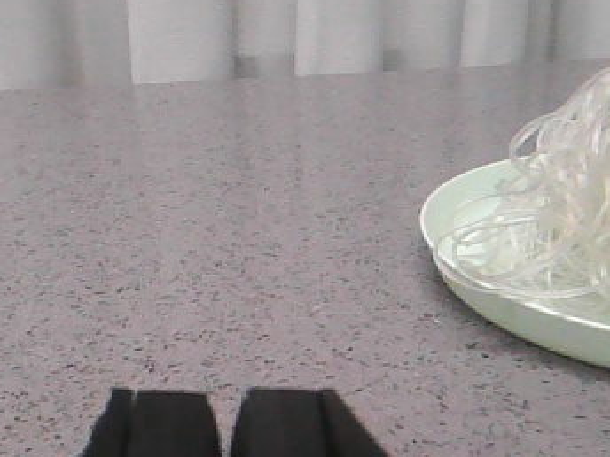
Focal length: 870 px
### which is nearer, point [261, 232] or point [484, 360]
point [484, 360]

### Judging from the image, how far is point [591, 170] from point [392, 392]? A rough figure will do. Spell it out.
four inches

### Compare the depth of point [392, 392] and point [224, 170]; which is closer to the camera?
point [392, 392]

